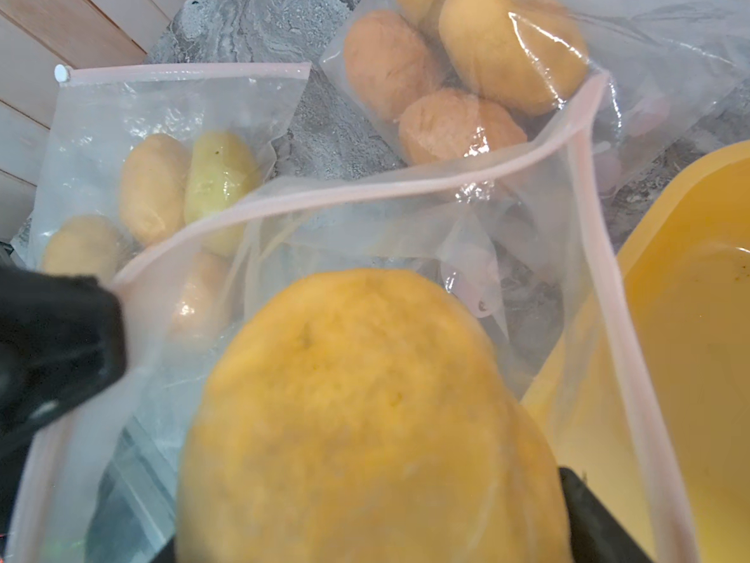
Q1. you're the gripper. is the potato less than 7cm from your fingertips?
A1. Yes.

